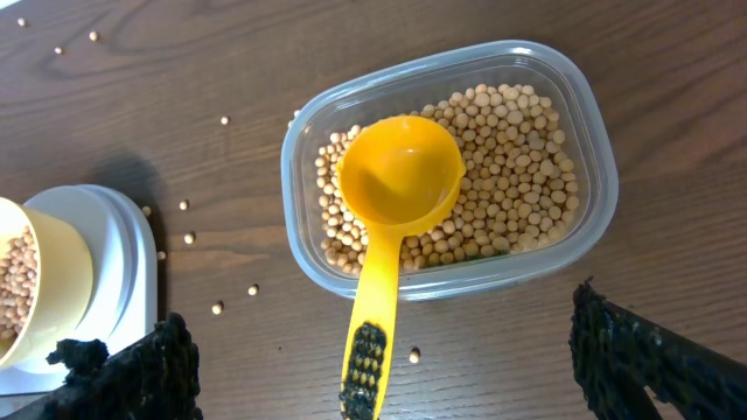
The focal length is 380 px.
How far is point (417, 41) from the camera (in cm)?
28.5
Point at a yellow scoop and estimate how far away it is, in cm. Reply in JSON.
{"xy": [400, 168], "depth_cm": 21.4}
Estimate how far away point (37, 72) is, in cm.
39.8
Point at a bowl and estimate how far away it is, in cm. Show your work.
Location: (63, 256)
Endpoints: (46, 215), (46, 354)
Size in the image = 354 - 215 = 139 px
Real size ≈ 9.3 cm
Distance = focal length · real size / size in the image = 380 · 9.3 / 139 = 25.4 cm
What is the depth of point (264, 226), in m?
0.288
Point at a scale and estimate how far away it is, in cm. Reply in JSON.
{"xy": [95, 208], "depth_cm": 28.7}
